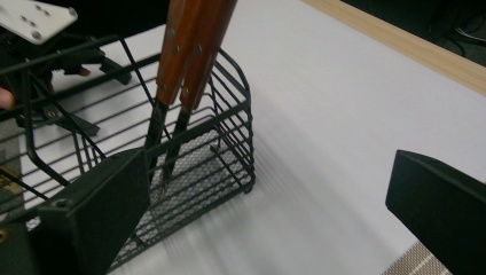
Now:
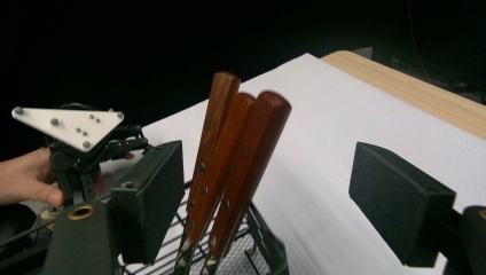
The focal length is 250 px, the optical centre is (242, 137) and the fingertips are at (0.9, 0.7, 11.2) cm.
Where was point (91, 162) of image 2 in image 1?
[41, 65]
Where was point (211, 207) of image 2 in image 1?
[182, 65]
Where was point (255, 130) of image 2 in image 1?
out of view
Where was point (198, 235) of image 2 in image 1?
[169, 98]
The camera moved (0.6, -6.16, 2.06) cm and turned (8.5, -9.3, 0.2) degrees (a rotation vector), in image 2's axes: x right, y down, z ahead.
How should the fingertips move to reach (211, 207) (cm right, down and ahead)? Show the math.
Match in image 1: (182, 65)
Lens distortion: small
Without the rotation = (182, 65) rotated by (-8.5, 9.3, -0.2) degrees = (225, 105)
Shift in y = 105 − 207 = -102 px
Pixels from centre = 105 − 137 = -32 px
Depth = (focal length × move down − pixels from centre × move ahead) ÷ shift = (250 × (-6.16) − (-32) × 2.06) ÷ (-102) = (-1540 − (-65.92)) ÷ (-102) = -1474.08 ÷ (-102) = 14.5 cm
Right of the camera = (x − centre x) × depth ÷ focal length = (211 − 242) × 14.5 ÷ 250 = -1.8 cm
Down from the camera = (y − centre y) × depth ÷ focal length = (207 − 137) × 14.5 ÷ 250 = 4.1 cm
From the fingertips = (right, down, depth) − fingertips = (-1.8, 4.1, 14.5) − (0.9, 0.7, 11.2) = (-2.7, 3.4, 3.3) cm
Would the fingertips close on that exact spot? no
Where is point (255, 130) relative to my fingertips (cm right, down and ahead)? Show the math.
Match in image 1: out of view, so can't triangulate
Depth ≈ 11.4 cm
Right of the camera = (x − centre x) × depth ÷ focal length = (255 − 242) × 11.4 ÷ 250 = 0.6 cm
Down from the camera = (y − centre y) × depth ÷ focal length = (130 − 137) × 11.4 ÷ 250 = -0.3 cm
From the fingertips = (right, down, depth) − fingertips = (0.6, -0.3, 11.4) − (0.9, 0.7, 11.2) = (-0.3, -1.0, 0.2) cm
Would the fingertips close on that exact spot? yes
